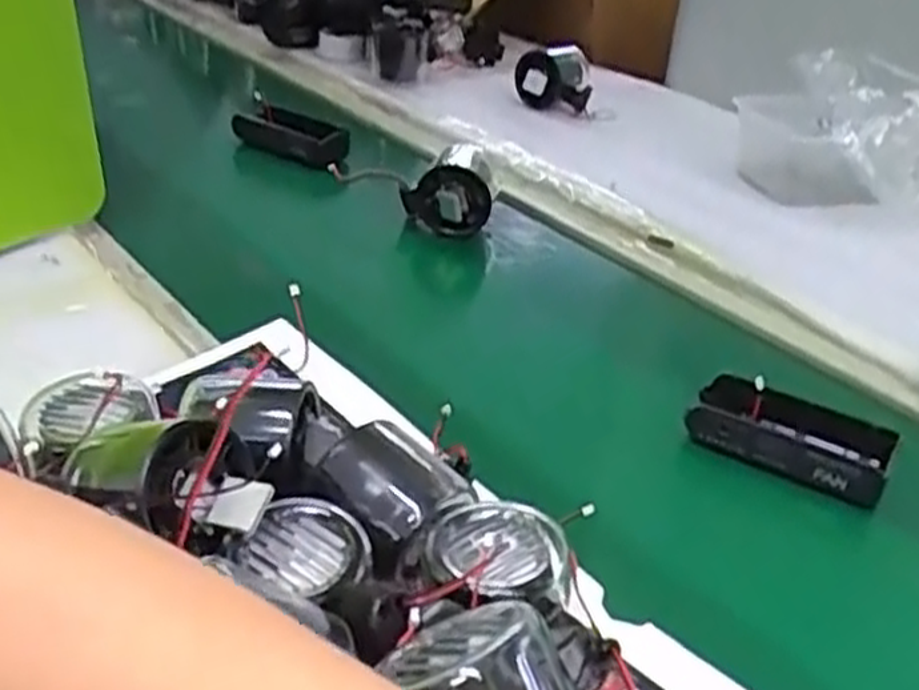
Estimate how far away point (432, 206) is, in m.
0.733
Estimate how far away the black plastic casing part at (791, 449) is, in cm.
53.0
